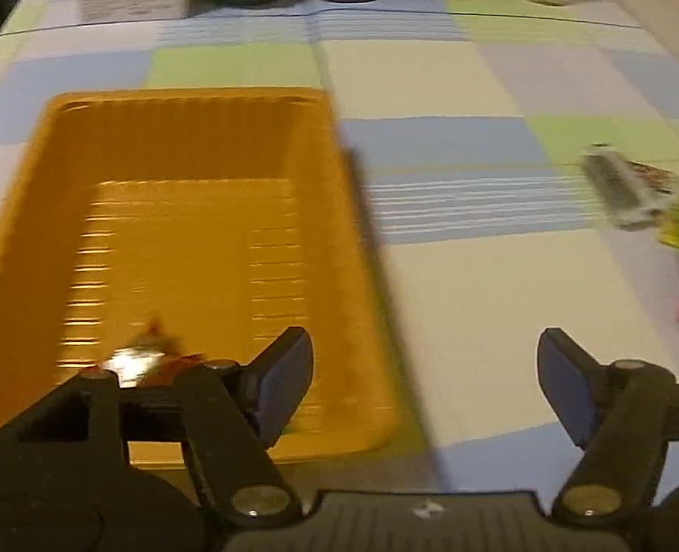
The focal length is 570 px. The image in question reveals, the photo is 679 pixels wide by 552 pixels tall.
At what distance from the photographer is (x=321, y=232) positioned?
33.3cm

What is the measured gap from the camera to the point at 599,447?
0.072 meters

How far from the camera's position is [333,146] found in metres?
0.357

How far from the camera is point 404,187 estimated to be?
0.424 metres

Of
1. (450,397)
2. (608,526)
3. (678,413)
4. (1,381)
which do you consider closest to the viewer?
(608,526)

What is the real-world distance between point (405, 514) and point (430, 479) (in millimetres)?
238

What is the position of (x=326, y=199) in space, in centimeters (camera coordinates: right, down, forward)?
(-0.8, -4.5, 33.1)

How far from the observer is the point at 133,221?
1.267ft

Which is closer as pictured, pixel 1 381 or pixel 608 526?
pixel 608 526

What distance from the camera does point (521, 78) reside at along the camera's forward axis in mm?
540

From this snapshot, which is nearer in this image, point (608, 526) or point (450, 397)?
point (608, 526)

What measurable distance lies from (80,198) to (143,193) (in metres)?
0.049

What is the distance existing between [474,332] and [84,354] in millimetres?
240

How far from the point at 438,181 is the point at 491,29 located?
29.4 cm

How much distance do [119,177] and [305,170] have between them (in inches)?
5.79

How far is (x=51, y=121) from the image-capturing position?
13.81 inches

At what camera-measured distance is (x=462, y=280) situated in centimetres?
37.0

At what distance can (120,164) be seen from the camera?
0.400 metres

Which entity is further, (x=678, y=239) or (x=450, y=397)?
(x=678, y=239)

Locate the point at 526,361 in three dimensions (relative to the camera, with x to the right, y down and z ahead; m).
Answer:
(0.112, 0.054, 0.330)

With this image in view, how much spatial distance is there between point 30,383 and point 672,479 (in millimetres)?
363

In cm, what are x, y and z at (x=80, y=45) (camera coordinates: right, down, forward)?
(-29.2, -23.8, 53.8)

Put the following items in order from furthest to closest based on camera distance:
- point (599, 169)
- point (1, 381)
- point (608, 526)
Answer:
point (599, 169)
point (1, 381)
point (608, 526)
